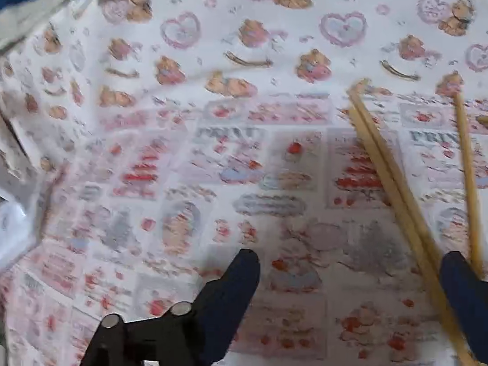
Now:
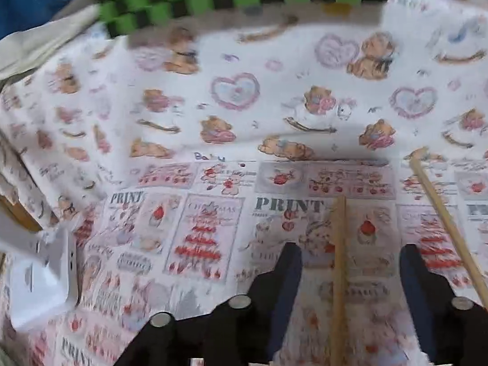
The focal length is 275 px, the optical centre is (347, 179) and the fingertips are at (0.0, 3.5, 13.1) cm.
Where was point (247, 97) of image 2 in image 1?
[190, 35]
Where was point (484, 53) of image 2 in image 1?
out of view
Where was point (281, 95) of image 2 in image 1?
[219, 31]
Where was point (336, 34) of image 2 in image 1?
out of view
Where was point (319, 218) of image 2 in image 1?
[250, 141]
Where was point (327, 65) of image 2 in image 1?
out of view
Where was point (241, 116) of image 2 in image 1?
[187, 54]
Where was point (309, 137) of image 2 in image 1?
[248, 72]
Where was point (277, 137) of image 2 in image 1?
[220, 74]
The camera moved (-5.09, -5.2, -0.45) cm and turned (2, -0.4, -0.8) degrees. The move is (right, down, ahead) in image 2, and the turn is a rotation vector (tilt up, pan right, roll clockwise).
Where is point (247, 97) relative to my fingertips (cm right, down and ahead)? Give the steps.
Match in image 1: (190, 35)
Lens distortion: too large to triangulate
Depth by eye ≈ 18.1 cm
Right of the camera ≈ -7.1 cm
Down from the camera ≈ -5.8 cm
From the fingertips = (right, down, depth) - fingertips = (-7.1, -5.8, 18.1) - (0.0, 3.5, 13.1) = (-7.1, -9.3, 5.0) cm
Is that point where the fingertips would close? no
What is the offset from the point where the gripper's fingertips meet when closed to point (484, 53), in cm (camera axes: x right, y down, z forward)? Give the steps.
Match in image 1: out of view, so can't triangulate
Depth by eye ≈ 16.6 cm
Right of the camera ≈ 9.9 cm
Down from the camera ≈ -9.0 cm
From the fingertips = (right, down, depth) - fingertips = (9.9, -9.0, 16.6) - (0.0, 3.5, 13.1) = (9.9, -12.5, 3.5) cm
Is that point where the fingertips would close? no
